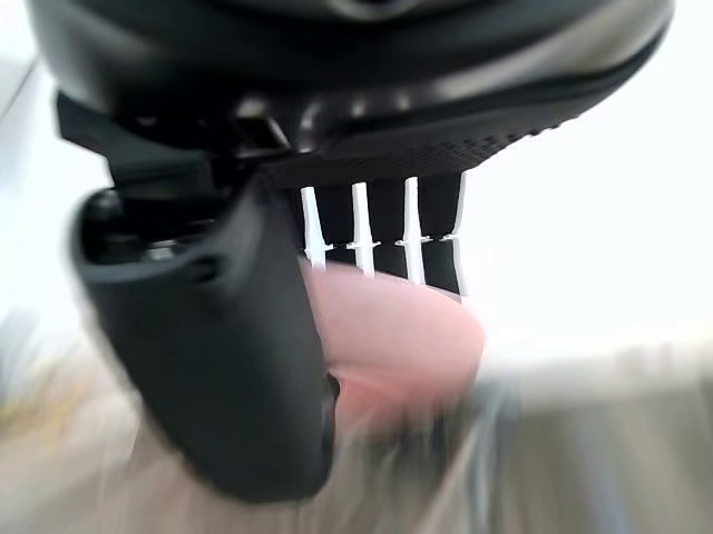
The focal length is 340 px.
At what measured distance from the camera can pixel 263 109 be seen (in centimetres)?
4.8

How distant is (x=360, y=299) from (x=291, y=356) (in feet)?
0.126

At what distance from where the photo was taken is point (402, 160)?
0.070m

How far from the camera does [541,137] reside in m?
0.315

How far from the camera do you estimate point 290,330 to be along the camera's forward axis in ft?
0.212

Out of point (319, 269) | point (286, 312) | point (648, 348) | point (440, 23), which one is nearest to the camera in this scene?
point (440, 23)

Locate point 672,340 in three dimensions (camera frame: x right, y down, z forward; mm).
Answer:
(236, 53, 255)

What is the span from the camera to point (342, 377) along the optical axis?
110 mm

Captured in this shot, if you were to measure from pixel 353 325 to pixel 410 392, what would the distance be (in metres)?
0.032

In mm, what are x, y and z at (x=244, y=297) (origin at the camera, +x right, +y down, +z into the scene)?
(-18, 4, 52)

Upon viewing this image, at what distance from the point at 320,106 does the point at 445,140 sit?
0.91 inches

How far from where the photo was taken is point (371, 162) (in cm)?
7.0

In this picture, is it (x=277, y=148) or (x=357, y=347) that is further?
(x=357, y=347)

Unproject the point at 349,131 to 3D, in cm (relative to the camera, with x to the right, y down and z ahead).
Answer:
(-0.2, -2.2, 5.2)

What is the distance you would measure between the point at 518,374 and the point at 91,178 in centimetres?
63.9

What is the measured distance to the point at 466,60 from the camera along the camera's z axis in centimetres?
4.4

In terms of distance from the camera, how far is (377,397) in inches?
4.43

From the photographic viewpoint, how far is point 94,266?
0.149ft

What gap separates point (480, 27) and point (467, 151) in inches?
1.08

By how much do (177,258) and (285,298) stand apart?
0.022 m

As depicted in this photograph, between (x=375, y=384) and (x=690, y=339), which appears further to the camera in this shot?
(x=690, y=339)

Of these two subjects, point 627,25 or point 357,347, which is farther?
point 357,347

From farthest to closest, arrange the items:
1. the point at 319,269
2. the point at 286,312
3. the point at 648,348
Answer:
the point at 648,348 → the point at 319,269 → the point at 286,312
